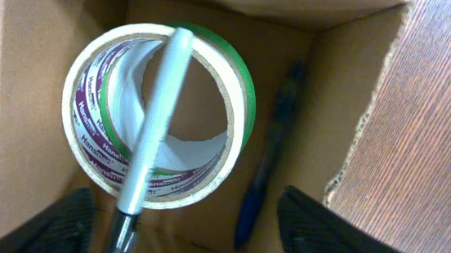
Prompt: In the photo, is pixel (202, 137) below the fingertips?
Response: No.

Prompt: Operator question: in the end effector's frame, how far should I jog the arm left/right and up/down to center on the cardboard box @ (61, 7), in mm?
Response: Move 61 mm to the left and 59 mm up.

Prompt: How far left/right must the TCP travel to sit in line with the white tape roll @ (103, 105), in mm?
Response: It's 48 mm to the left.

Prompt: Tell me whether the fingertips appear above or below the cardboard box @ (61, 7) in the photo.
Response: In the photo, the fingertips are below the cardboard box @ (61, 7).

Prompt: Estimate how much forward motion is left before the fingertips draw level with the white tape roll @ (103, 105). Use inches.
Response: Still 2.5 in.

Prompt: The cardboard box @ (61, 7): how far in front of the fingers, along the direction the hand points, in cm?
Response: Roughly 6.5 cm ahead of the tips.

